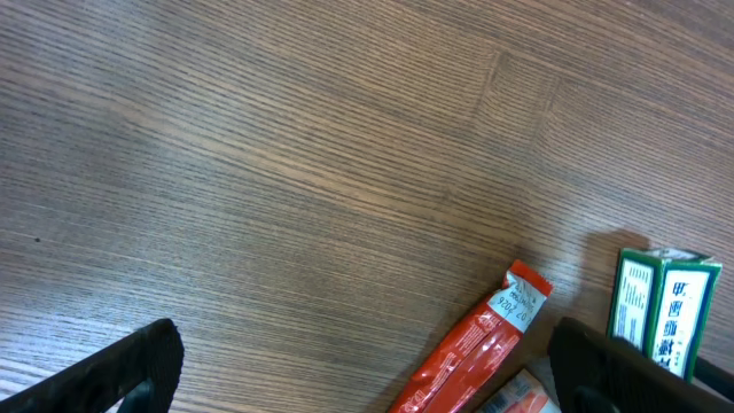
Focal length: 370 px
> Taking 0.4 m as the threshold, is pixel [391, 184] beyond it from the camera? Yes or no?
No
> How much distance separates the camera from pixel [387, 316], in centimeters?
20.1 cm
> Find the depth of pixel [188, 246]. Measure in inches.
7.1 in
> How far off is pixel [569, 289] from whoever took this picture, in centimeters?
21.7 cm
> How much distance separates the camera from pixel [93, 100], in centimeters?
16.6 cm
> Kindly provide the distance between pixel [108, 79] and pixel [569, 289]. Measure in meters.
0.262 m
